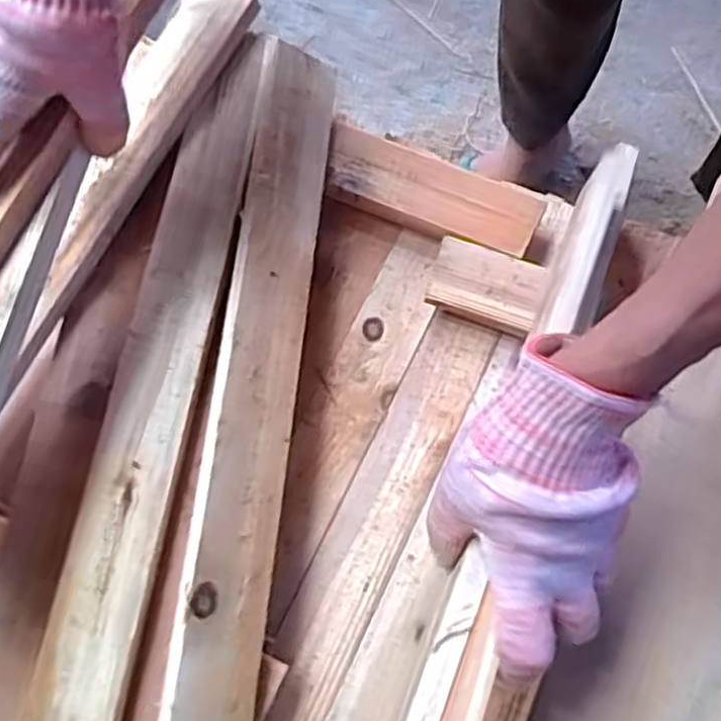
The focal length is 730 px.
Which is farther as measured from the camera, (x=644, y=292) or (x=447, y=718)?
(x=447, y=718)

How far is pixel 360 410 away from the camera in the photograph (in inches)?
21.07

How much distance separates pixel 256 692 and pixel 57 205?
12.07 inches

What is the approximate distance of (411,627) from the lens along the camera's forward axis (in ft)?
1.62

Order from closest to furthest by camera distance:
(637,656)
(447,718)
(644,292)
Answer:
1. (644,292)
2. (447,718)
3. (637,656)

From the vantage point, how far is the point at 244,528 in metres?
0.46

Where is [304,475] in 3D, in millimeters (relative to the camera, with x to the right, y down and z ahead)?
(-38, 80, 523)

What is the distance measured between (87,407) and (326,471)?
166mm

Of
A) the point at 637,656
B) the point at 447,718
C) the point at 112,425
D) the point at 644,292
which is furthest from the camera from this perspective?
the point at 112,425

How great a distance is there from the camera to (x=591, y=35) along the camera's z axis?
0.69 metres

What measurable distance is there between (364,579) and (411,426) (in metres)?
0.11

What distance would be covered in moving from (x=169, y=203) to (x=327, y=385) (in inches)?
6.73

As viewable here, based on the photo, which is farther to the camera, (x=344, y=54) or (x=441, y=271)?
(x=344, y=54)

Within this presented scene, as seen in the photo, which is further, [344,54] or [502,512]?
[344,54]

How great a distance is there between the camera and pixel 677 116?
95.5 centimetres

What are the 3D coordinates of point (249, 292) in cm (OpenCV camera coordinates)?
(-7.3, -4.6, 48.9)

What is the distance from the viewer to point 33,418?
1.626 feet

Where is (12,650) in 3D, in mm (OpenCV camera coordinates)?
(-206, 171, 457)

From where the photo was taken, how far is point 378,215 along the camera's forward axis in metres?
0.57

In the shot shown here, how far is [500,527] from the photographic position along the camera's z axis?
345mm

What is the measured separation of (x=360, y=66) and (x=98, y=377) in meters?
0.68

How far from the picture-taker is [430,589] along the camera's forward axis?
500 mm

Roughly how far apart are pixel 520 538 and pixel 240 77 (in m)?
0.39
